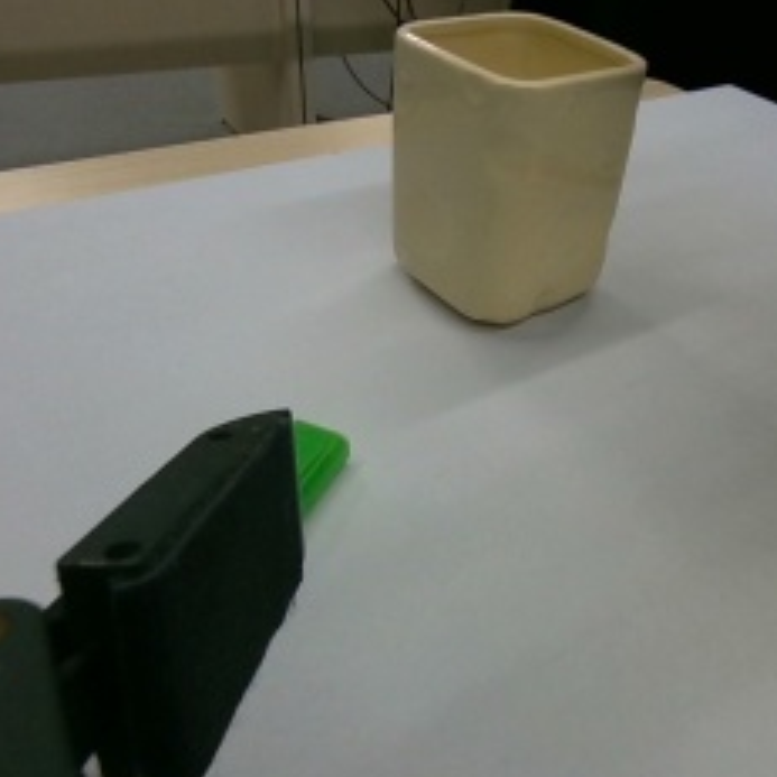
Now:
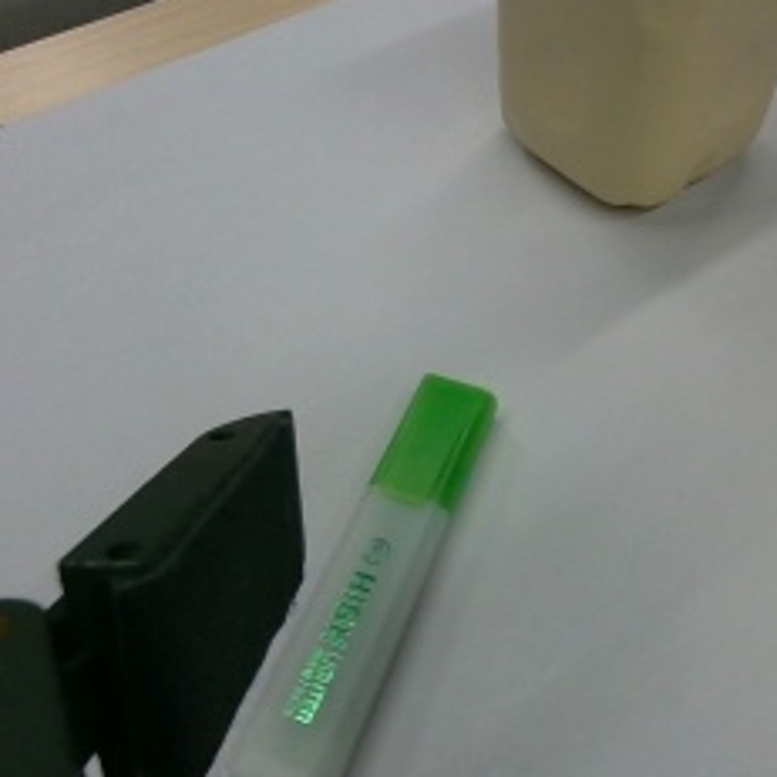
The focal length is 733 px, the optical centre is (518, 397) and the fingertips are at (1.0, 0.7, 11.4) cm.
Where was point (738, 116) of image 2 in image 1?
[575, 263]
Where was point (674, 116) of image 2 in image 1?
[517, 246]
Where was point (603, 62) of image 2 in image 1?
[463, 202]
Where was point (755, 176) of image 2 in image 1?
[593, 312]
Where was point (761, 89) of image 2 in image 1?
[595, 246]
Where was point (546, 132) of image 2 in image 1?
[424, 261]
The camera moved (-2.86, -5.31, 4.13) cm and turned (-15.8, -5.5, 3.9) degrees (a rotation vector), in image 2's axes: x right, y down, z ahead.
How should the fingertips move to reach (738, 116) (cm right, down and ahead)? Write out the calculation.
Match in image 1: (575, 263)
Lens distortion: small
With the camera's turn undone = (575, 263) rotated by (15.8, 5.5, -3.9) degrees = (638, 27)
Disparity in x = 638 - 738 = -100 px
Pixels from centre = 638 - 518 = 120 px
Depth = (focal length · move right - pixels from centre · move ahead) / disparity = (733 · (-2.86) - 120 · 4.13) / (-100) = (-2096.38 - 495.6) / (-100) = -2591.98 / (-100) = 25.9 cm
Right of the camera ≈ 7.9 cm
Down from the camera ≈ -10.1 cm
Offset = (right, down, depth) - fingertips = (7.9, -10.1, 25.9) - (1.0, 0.7, 11.4) = (6.9, -10.8, 14.5) cm
Is that point where the fingertips would close? no
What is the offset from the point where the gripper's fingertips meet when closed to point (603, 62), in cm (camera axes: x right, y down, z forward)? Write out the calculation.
Match in image 1: (463, 202)
Lens distortion: small
With the camera's turn undone = (463, 202) rotated by (15.8, 5.5, -3.9) degrees = (509, -34)
Disparity in y = -34 - 62 = -96 px
Pixels from centre = -34 - 397 = -431 px
Depth = (focal length · move down - pixels from centre · move ahead) / disparity = (733 · (-5.31) - (-431) · 4.13) / (-96) = (-3892.23 - (-1780.03)) / (-96) = -2112.2 / (-96) = 22.0 cm
Right of the camera = (x - centre x) · depth / focal length = (603 - 518) · 22.0 / 733 = 2.6 cm
Down from the camera = (y - centre y) · depth / focal length = (62 - 397) · 22.0 / 733 = -10.1 cm
Offset = (right, down, depth) - fingertips = (2.6, -10.1, 22.0) - (1.0, 0.7, 11.4) = (1.6, -10.8, 10.6) cm
Is that point where the fingertips would close? no
